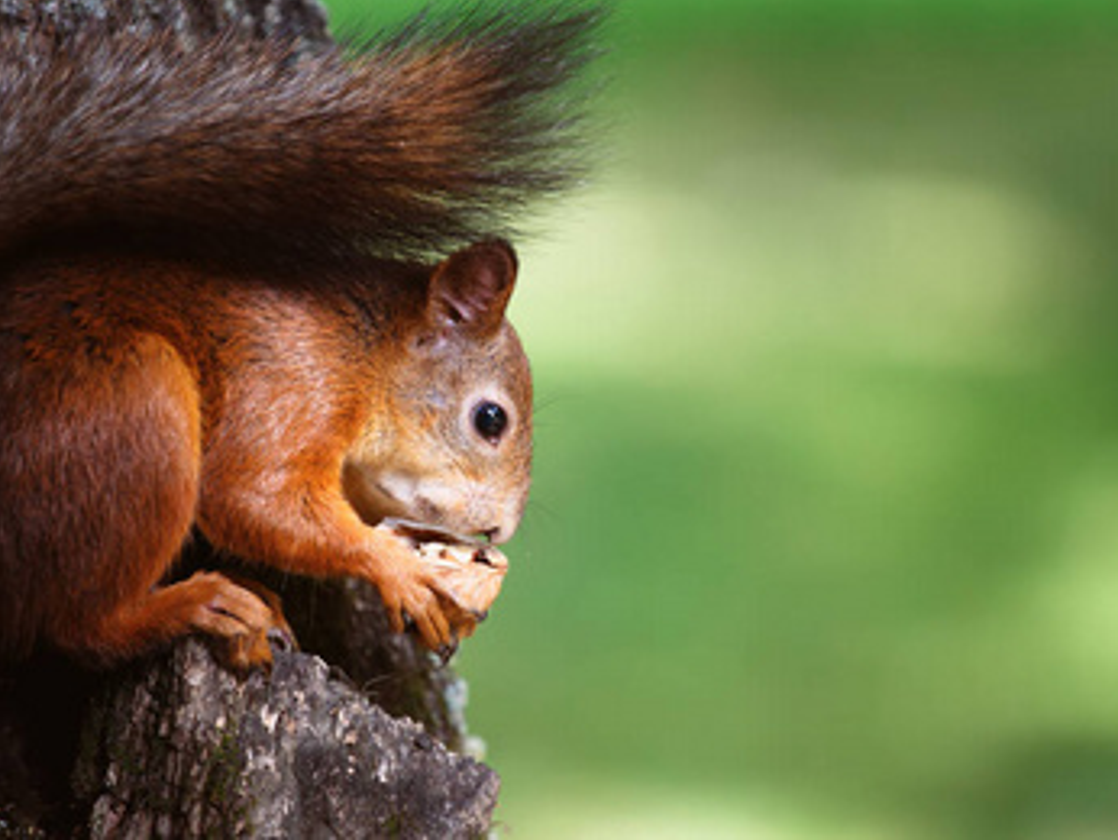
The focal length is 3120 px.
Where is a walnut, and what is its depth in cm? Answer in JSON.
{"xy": [457, 563], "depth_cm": 74.0}
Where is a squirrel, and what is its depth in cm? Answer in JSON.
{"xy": [185, 318], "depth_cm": 70.5}
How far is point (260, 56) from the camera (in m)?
0.695
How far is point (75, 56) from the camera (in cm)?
68.7
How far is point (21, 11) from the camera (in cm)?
72.0
